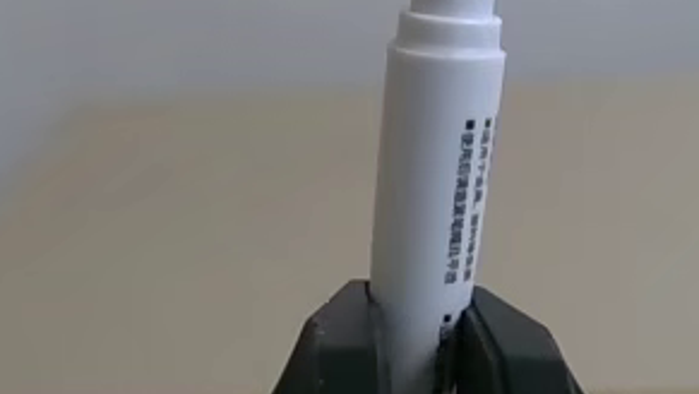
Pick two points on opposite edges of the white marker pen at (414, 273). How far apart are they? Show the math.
Physical size ≈ 1.3 cm
Endpoints: (371, 268), (471, 280)
Size in the image = √((471 − 371)² + (280 − 268)²) = 101 px
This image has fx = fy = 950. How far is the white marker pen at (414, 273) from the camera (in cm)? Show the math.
Depth = focal length × physical size / size in the image = 950 × 1.3 / 101 = 12.2 cm
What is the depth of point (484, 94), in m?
0.11
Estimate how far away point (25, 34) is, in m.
1.03
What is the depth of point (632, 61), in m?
0.98
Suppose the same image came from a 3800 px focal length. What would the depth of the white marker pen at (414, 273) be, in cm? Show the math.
Depth = focal length × physical size / size in the image = 3800 × 1.3 / 101 = 48.9 cm
